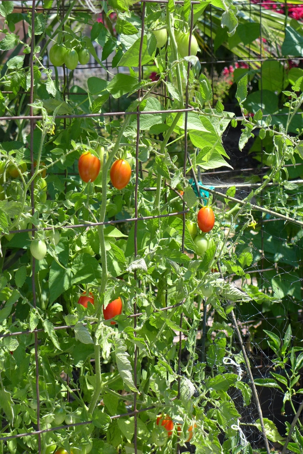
Measure longest side of the serrated leaf at (x=124, y=364).
(A) 2 in (B) 3 in
B
1 in of clearance, enough for the tomato on vine at (x=88, y=166)?
(A) No (B) Yes
A
How about the ripe orange tomato at (x=120, y=174), does it exceed 3 in across?
(A) Yes (B) No
B
